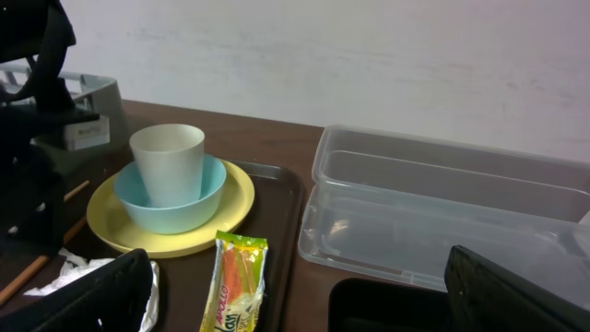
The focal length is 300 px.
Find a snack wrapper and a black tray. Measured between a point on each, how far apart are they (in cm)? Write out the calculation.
Snack wrapper: at (234, 282), depth: about 25.8 cm
Black tray: at (387, 304), depth: about 25.0 cm
Difference across the image: about 13.1 cm
Depth difference = 25.8 - 25.0 = 0.8 cm
Distance = sqrt(difference across the image^2 + depth difference^2) = sqrt(13.1^2 + 0.8^2) = 13.1 cm
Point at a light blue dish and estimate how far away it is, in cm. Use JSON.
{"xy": [173, 219], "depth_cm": 29.9}
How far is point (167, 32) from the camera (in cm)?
57.4
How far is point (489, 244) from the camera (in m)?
0.264
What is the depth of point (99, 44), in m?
0.609
